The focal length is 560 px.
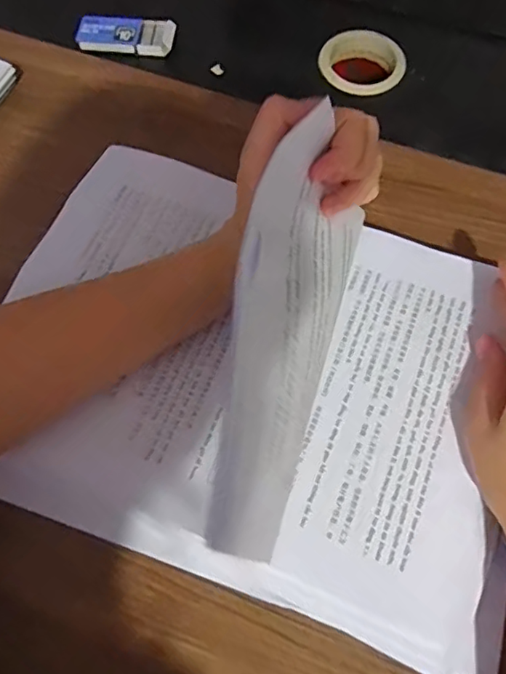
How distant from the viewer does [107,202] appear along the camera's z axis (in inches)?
14.45

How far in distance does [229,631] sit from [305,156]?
252 millimetres

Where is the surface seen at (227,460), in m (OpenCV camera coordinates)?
(-0.009, 0.043, 0.203)

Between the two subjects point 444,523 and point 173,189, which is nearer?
point 444,523

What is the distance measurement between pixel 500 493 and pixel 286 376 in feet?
0.396

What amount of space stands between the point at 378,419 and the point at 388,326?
5.7 cm

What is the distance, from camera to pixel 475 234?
0.391m

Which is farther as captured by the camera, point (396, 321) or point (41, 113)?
point (41, 113)

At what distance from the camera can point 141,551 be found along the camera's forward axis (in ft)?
1.036

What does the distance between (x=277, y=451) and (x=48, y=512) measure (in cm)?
16.4

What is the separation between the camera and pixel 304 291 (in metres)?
0.269

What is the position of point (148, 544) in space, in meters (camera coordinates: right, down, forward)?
(-0.057, 0.112, 0.316)

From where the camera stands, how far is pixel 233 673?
306 mm

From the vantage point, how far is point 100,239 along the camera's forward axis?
36.0cm

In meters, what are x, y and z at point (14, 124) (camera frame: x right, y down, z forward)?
(-0.187, -0.166, 0.423)

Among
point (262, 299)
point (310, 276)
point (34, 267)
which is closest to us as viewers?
point (262, 299)

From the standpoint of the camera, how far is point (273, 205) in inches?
10.25

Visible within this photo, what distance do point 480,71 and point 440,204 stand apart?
0.470 feet

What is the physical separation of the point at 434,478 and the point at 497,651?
90 millimetres

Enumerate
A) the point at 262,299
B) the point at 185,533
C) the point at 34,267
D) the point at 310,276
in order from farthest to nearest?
the point at 34,267, the point at 185,533, the point at 310,276, the point at 262,299

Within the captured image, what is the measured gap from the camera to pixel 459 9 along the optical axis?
43.7cm

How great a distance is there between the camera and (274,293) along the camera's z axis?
247 millimetres

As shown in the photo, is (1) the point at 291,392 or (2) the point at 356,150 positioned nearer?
(1) the point at 291,392
